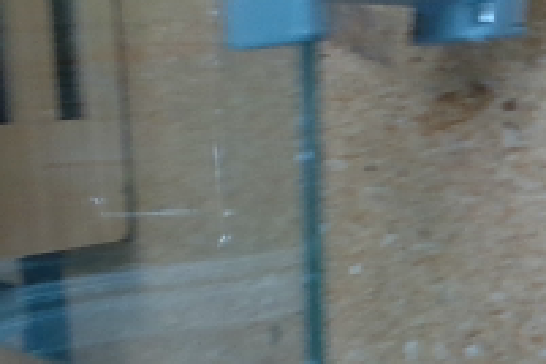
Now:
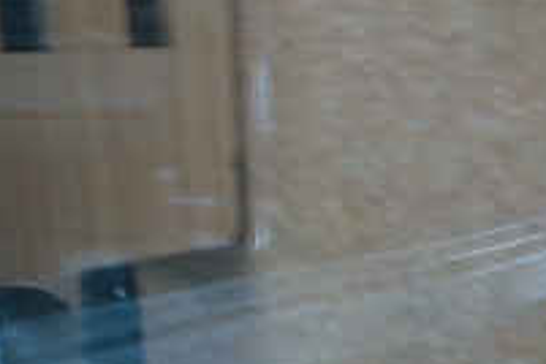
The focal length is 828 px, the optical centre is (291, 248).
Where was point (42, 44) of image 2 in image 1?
[10, 119]
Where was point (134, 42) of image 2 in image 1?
[64, 114]
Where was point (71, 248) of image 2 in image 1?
[25, 239]
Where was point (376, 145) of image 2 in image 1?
[201, 168]
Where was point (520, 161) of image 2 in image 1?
[260, 170]
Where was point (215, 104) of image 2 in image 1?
[114, 151]
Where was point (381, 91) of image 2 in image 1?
[201, 138]
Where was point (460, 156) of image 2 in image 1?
[237, 170]
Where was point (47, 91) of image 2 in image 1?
[10, 144]
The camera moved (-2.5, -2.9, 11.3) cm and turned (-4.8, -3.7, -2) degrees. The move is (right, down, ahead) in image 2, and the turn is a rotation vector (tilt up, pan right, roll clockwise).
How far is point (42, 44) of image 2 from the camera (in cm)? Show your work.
Match in image 1: (10, 119)
Lens distortion: small
Corrected for the turn = (10, 119) rotated by (4.8, 3.7, 2) degrees = (70, 41)
Parallax in x = 70 - 42 = 28 px
Pixels from centre = 70 - 291 = -221 px
Depth = (focal length * move right - pixels from centre * move ahead) / parallax = (828 * (-2.5) - (-221) * 11.3) / 28 = (-2070 - (-2497.3)) / 28 = 427.3 / 28 = 15.3 cm
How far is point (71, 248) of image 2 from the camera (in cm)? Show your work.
Match in image 1: (25, 239)
Lens distortion: small
Corrected for the turn = (25, 239) rotated by (4.8, 3.7, 2) degrees = (83, 162)
Parallax in y = 162 - 248 = -86 px
Pixels from centre = 162 - 248 = -86 px
Depth = (focal length * move down - pixels from centre * move ahead) / parallax = (828 * (-2.9) - (-86) * 11.3) / (-86) = (-2401.2 - (-971.8)) / (-86) = -1429.4 / (-86) = 16.6 cm
